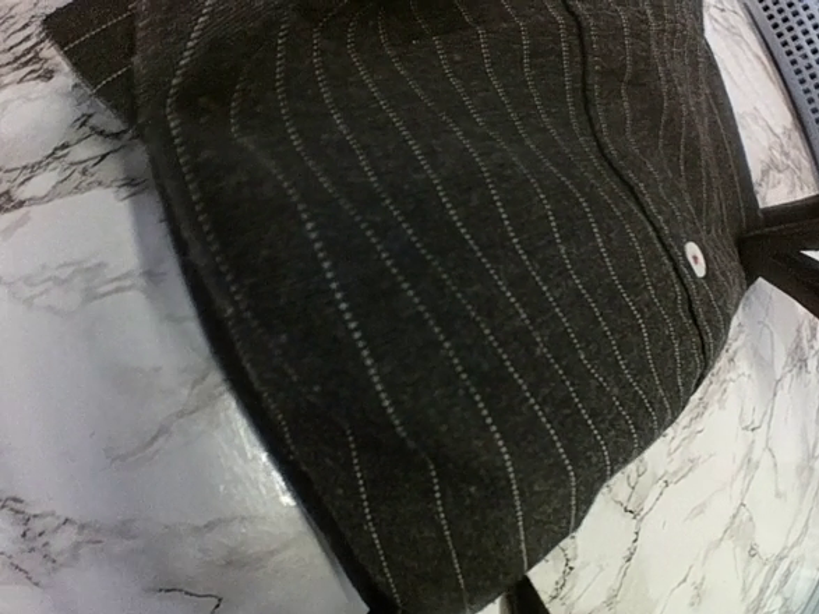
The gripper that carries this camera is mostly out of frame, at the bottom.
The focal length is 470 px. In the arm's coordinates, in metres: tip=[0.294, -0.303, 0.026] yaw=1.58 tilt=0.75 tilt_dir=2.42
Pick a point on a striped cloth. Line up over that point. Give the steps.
Striped cloth: pixel (436, 203)
Where the gripper would land: (455, 586)
Gap right in the picture ≈ -0.003 m
Gap up in the picture ≈ 0.085 m
Picture right, in the arm's axes = (cos(yaw), sin(yaw)) = (cos(1.58), sin(1.58)) = (-0.009, 1.000)
Picture up, in the arm's axes = (-sin(yaw), cos(yaw)) = (-1.000, -0.009)
Move = gap right · picture right + gap up · picture up = -0.003 · (-0.009, 1.000) + 0.085 · (-1.000, -0.009) = (-0.085, -0.004) m
Goal = tip + move = (0.294, -0.303) + (-0.085, -0.004) = (0.209, -0.307) m
Length of the move = √((-0.085)² + (-0.004)²) = 0.085 m
Lined up to begin with (within 0.02 m)? 0.085 ≥ 0.02, so no
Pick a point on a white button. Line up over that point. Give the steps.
White button: pixel (699, 265)
Where the gripper would land: (455, 586)
Gap right in the picture ≈ 0.092 m
Gap up in the picture ≈ 0.082 m
Picture right, in the arm's axes = (cos(yaw), sin(yaw)) = (cos(1.58), sin(1.58)) = (-0.009, 1.000)
Picture up, in the arm's axes = (-sin(yaw), cos(yaw)) = (-1.000, -0.009)
Move = gap right · picture right + gap up · picture up = 0.092 · (-0.009, 1.000) + 0.082 · (-1.000, -0.009) = (-0.083, 0.091) m
Goal = tip + move = (0.294, -0.303) + (-0.083, 0.091) = (0.211, -0.212) m
Length of the move = √((-0.083)² + 0.091²) = 0.123 m
Lined up to begin with (within 0.02 m)? 0.123 ≥ 0.02, so no
